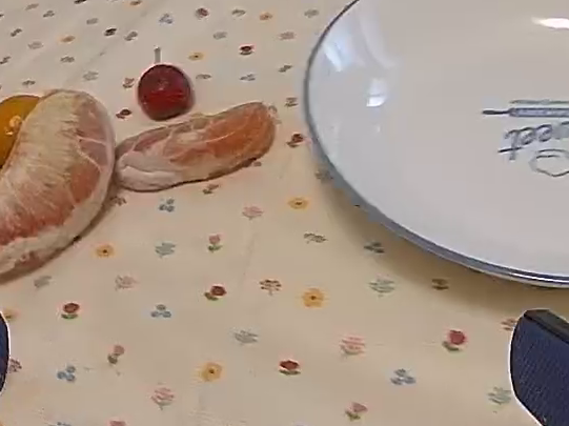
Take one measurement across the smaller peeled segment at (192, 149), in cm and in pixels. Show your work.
Real span ~ 6.9 cm
Edges: (116, 167), (275, 130)
Span in the image = sqrt((275 - 116)**2 + (167 - 130)**2) = 163 px
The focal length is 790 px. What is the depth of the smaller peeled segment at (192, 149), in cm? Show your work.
Depth = focal length * real span / span in the image = 790 * 6.9 / 163 = 33.4 cm
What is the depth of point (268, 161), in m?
0.34
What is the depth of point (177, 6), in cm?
43.5
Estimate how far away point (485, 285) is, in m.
0.27
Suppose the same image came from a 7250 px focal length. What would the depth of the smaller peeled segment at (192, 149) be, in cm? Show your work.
Depth = focal length * real span / span in the image = 7250 * 6.9 / 163 = 306.9 cm
